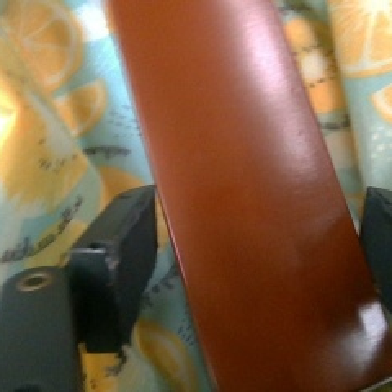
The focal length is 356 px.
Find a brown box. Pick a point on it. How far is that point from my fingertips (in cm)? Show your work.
Where the fingertips would meet: at (251, 216), depth ≈ 11.2 cm
Brown box: at (250, 188), depth ≈ 9.1 cm
Ahead = object depth - fingertip depth = 9.1 - 11.2 = -2.1 cm
Right of the fingertips ≈ -0.2 cm
Down from the fingertips ≈ -0.8 cm
Straight-line distance = √(ahead² + right² + down²) = √((-2.1)² + (-0.2)² + (-0.8)²) = 2.3 cm
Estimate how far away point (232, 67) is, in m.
0.10
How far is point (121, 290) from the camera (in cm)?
7.3
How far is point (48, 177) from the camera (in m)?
0.08
